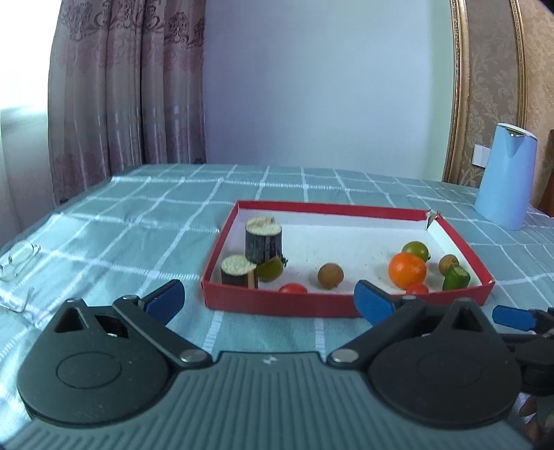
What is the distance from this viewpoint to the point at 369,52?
2.984ft

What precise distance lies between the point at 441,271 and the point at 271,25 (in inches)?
49.08

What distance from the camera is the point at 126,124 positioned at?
79.5 centimetres

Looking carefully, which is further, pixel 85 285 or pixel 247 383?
pixel 85 285

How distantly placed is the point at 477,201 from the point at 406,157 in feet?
2.037

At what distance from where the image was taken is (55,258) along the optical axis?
0.861 feet

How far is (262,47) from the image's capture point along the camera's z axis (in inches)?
41.33

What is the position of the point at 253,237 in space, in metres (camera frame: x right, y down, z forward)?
(-0.014, 0.016, 0.229)

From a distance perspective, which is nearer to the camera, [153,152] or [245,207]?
[245,207]

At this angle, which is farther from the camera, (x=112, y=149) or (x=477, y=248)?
(x=112, y=149)

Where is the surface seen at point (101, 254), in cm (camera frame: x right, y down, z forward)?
(-22.1, 4.6, 28.5)

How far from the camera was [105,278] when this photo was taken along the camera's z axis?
24.7cm

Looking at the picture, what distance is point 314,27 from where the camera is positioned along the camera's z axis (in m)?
0.937

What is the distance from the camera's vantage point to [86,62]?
0.608 metres

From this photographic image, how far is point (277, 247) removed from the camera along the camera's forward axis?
0.776 feet

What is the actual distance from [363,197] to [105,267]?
0.473 m

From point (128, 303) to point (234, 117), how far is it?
129.1 cm
